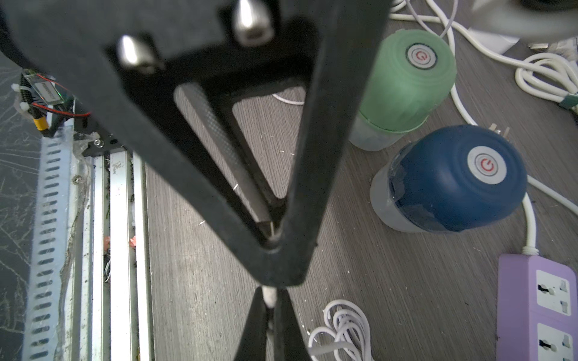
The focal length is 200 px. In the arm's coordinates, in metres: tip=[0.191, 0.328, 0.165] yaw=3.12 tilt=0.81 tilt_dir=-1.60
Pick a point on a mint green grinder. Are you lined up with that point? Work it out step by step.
Mint green grinder: at (412, 78)
Where the gripper would land if lowered straight down: (277, 274)
Gap right in the image: about 0.119 m
Gap up in the image: about 0.160 m
Image right, in the arm's axes = (cos(yaw), sin(yaw)) = (cos(3.12), sin(3.12)) = (-1.000, 0.022)
Image up, in the arm's axes = (-sin(yaw), cos(yaw)) = (-0.022, -1.000)
Move = gap right * image right + gap up * image up = 0.119 * (-1.000, 0.022) + 0.160 * (-0.022, -1.000) = (-0.123, -0.157) m
New position = tip + move = (0.191, 0.328) + (-0.123, -0.157) = (0.068, 0.171) m
Distance to move = sqrt((-0.123)^2 + (-0.157)^2) = 0.199 m
Lined up (within 0.02 m)? 0.199 >= 0.02, so no
